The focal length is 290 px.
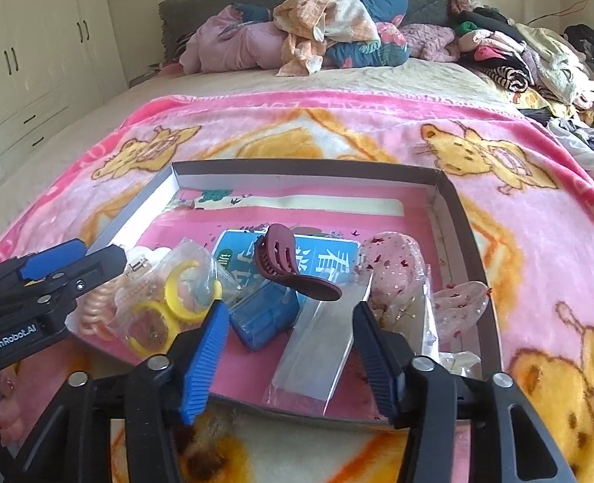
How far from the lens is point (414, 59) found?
1085mm

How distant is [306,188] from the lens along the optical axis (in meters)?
0.290

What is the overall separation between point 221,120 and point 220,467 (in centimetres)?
51.7

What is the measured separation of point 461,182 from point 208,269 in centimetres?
28.8

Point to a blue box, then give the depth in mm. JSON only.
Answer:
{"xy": [265, 318], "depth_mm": 158}

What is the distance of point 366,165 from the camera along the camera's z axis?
0.268 m

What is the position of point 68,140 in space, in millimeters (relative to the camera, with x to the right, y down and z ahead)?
(-850, -373, 764)

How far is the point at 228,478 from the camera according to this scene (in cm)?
11.1

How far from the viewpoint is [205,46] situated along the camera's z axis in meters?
1.127

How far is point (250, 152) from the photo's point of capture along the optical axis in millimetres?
384

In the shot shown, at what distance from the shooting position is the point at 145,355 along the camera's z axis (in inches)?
5.69

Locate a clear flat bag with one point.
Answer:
[320, 341]

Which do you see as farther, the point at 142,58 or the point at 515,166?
the point at 142,58

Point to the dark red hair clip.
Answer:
(293, 266)

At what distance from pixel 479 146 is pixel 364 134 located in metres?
0.187

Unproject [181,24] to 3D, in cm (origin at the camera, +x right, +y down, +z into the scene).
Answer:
(-85.5, -161.6, 155.3)

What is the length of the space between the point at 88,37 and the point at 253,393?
3.005 meters

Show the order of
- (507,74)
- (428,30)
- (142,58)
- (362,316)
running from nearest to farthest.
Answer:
1. (362,316)
2. (507,74)
3. (428,30)
4. (142,58)

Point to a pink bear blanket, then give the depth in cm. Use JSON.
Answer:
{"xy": [525, 210], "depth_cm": 24.4}

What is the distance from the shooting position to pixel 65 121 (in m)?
1.651

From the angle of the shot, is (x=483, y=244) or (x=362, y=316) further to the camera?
(x=483, y=244)
